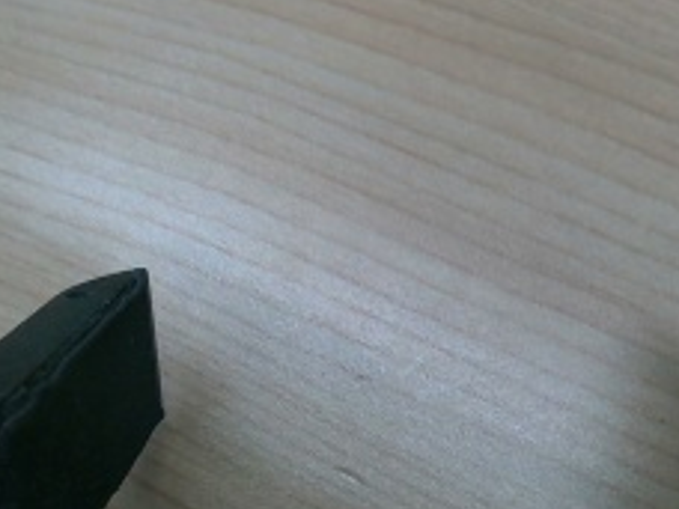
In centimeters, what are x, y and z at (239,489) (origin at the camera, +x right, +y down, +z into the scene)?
(-1.5, 3.6, 10.0)

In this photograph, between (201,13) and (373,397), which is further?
(201,13)

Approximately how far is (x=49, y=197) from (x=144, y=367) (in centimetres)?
5.2

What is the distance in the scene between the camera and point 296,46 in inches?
5.14

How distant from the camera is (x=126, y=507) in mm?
100

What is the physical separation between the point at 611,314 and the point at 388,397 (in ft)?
0.132

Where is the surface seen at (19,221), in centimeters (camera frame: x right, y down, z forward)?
(-5.7, -0.6, 11.9)

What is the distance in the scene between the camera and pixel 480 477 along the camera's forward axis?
98mm

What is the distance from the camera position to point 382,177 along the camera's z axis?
0.118 metres

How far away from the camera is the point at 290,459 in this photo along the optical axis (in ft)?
0.331

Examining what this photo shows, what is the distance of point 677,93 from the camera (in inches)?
4.78

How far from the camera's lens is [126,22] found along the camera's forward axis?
13.5 centimetres

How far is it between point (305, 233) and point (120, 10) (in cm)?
6.5

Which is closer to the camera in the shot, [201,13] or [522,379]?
[522,379]

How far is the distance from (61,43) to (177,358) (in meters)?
0.072

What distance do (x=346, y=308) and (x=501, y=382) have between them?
0.028m

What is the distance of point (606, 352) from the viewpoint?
10.4 cm

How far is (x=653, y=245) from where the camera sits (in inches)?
4.34

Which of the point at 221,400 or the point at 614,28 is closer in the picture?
the point at 221,400

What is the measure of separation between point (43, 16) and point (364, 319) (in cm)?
9.3

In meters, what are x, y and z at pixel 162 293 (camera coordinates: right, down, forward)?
(-0.030, 0.007, 0.113)
